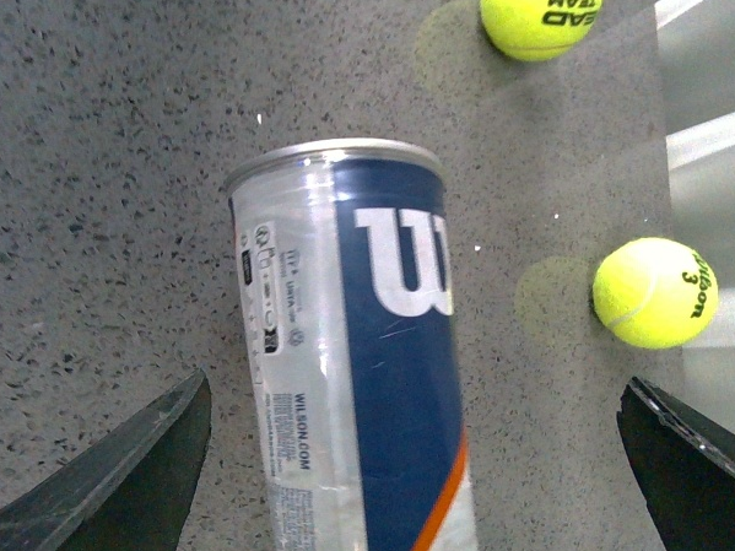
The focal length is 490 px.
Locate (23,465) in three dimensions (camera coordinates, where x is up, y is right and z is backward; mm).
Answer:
(-58, -104, -147)

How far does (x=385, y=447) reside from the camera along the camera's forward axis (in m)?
0.117

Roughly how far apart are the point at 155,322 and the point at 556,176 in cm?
26.4

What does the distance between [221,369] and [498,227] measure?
17.7cm

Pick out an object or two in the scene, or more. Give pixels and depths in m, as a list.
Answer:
- can [357,360]: 0.117 m

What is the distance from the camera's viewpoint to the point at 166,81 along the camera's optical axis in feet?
0.612

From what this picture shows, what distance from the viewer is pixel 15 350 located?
14.9 cm

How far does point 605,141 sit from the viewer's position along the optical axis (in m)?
0.366

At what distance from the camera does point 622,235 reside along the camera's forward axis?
359mm

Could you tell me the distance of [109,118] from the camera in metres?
0.173

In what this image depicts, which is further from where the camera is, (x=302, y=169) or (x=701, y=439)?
(x=302, y=169)

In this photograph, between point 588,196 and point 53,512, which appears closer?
point 53,512

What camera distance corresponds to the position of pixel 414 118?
25.8 cm

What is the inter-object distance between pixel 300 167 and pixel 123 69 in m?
0.107

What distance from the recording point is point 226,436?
181 millimetres

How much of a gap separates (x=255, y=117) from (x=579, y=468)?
271 mm

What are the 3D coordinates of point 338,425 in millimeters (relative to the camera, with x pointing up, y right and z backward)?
(-36, -7, -116)

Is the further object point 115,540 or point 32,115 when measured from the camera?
point 32,115
